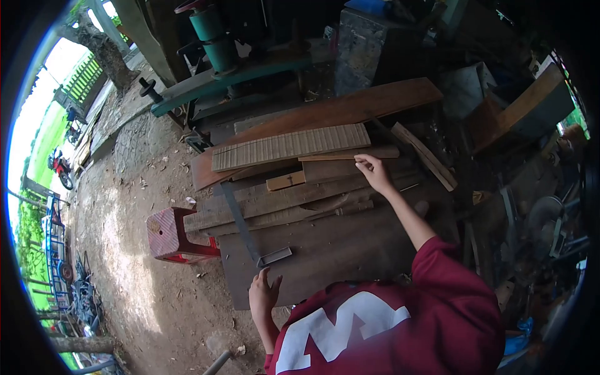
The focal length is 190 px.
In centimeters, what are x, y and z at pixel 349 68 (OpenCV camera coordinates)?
(36.6, -91.3, 123.1)

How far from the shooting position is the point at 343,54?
1140mm

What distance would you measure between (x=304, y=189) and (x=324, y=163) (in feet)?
0.321

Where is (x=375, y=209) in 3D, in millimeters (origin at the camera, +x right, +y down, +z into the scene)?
(238, 68, 584)

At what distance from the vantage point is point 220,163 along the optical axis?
1.759 ft

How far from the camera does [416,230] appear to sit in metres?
0.357

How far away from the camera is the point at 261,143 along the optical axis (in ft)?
1.802

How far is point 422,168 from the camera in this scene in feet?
1.806

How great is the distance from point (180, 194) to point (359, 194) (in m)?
1.587

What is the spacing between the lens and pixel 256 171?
59.6cm

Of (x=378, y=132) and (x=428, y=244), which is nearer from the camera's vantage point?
(x=428, y=244)

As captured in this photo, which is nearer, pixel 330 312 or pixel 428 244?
pixel 330 312

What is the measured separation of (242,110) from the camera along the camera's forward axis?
673 mm

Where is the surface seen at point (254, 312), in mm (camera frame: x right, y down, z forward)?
(-99, 258, 330)

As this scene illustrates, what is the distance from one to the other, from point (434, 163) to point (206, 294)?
167.6 centimetres

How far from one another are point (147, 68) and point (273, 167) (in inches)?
128.08

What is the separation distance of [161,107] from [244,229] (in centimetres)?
55.1

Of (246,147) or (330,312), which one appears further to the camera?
(246,147)

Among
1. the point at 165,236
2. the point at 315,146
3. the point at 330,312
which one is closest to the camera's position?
the point at 330,312

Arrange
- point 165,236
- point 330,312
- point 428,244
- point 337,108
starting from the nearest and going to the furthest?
point 330,312 → point 428,244 → point 337,108 → point 165,236

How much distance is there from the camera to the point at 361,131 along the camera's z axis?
53.4 centimetres

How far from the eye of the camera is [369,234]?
568 millimetres

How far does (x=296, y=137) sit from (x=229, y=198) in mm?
274
